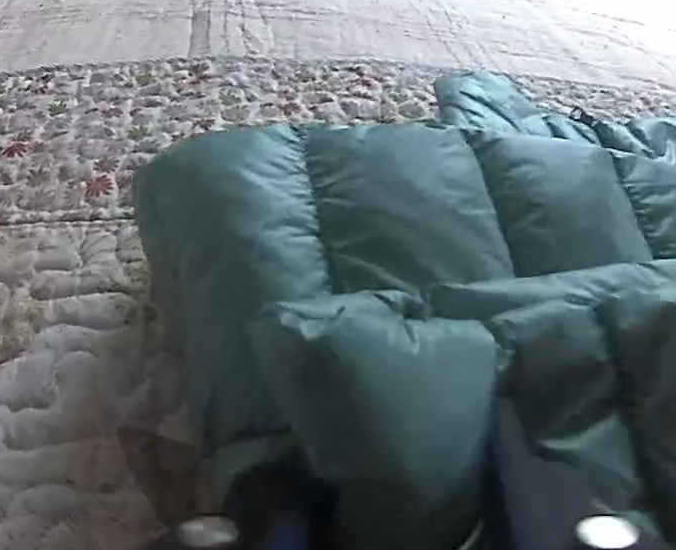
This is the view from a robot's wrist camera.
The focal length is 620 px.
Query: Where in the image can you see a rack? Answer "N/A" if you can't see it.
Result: N/A
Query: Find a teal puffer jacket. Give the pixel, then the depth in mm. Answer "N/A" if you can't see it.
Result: (606,315), 131 mm
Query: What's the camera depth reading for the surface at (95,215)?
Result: 260 mm.
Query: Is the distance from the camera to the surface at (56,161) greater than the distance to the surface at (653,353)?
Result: Yes.
